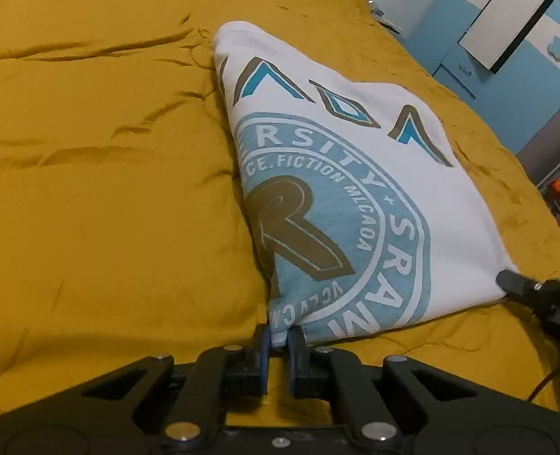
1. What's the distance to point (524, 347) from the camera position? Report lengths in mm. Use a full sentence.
Point (524, 347) has a depth from the camera of 223mm.
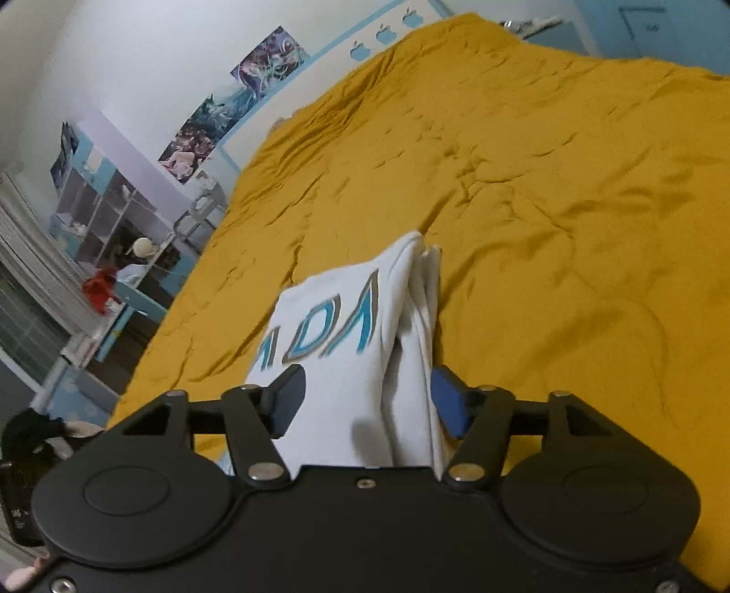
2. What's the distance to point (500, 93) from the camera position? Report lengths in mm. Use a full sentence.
Point (500, 93) has a depth from the camera of 516mm.
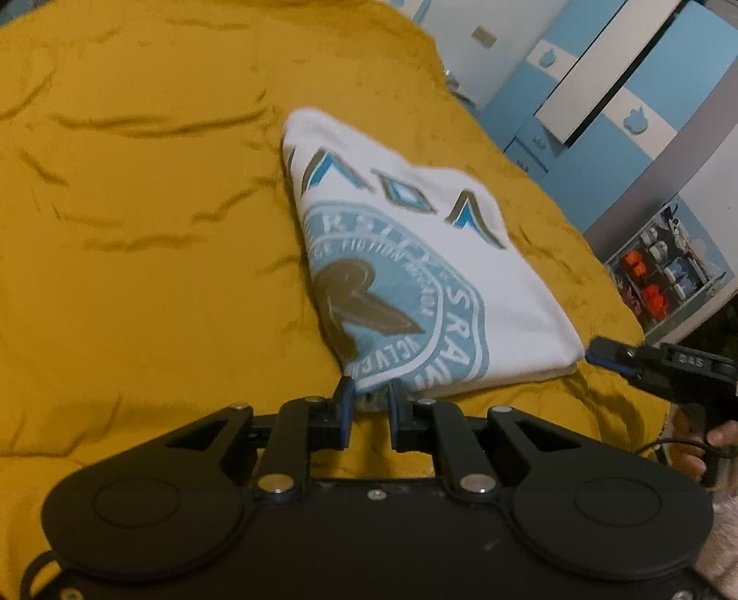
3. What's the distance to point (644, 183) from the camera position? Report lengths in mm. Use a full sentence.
Point (644, 183) has a depth from the camera of 1235mm.
